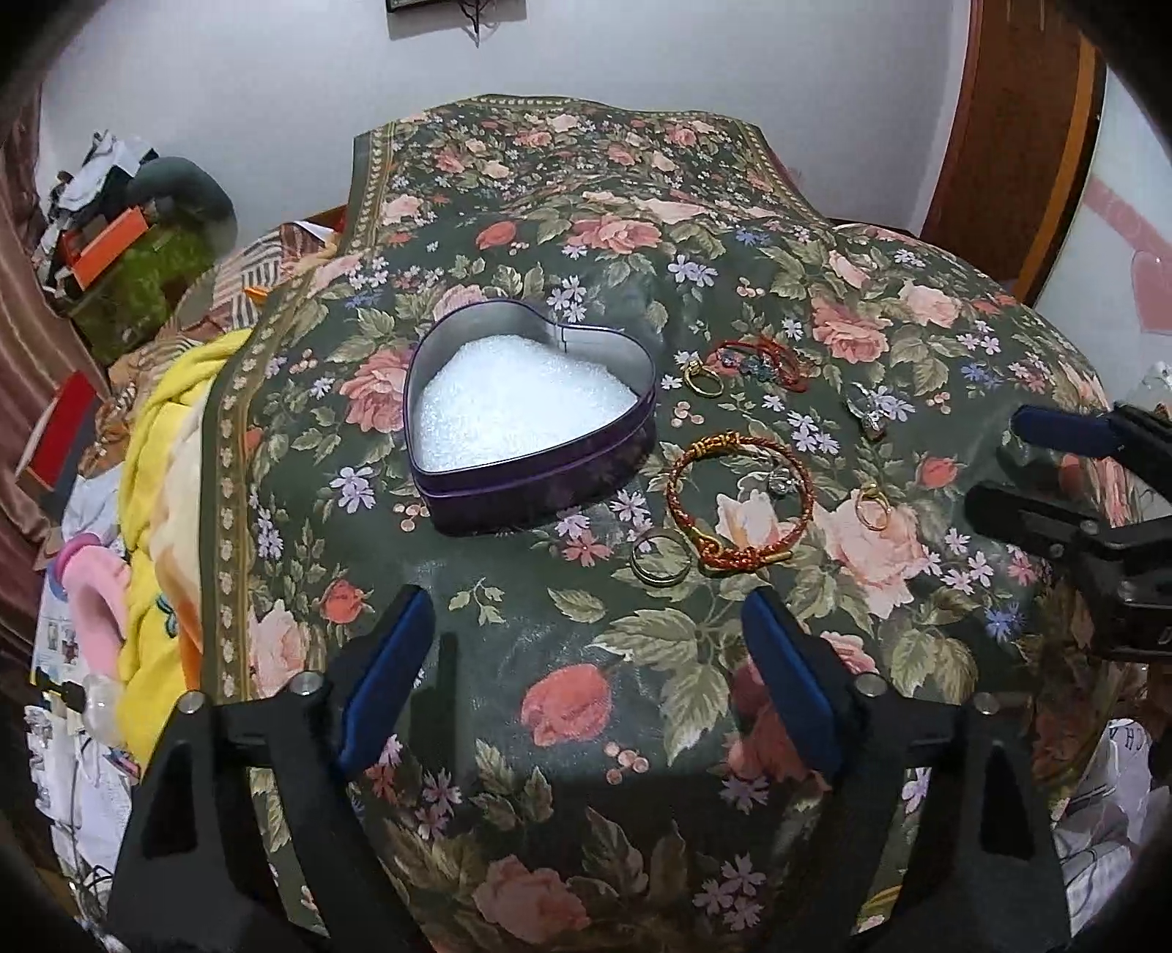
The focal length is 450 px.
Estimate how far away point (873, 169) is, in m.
1.381
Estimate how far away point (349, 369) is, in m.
0.213
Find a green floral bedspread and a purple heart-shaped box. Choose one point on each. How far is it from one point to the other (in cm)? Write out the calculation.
Green floral bedspread: at (592, 775), depth ~ 11.1 cm
Purple heart-shaped box: at (522, 491), depth ~ 15.4 cm
Gap across the image ~ 8.6 cm
Depth gap = 15.4 - 11.1 = 4.3 cm
Straight-line distance = sqrt(gap across the image**2 + depth gap**2) = sqrt(8.6**2 + 4.3**2) = 9.6 cm
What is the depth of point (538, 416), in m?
0.169
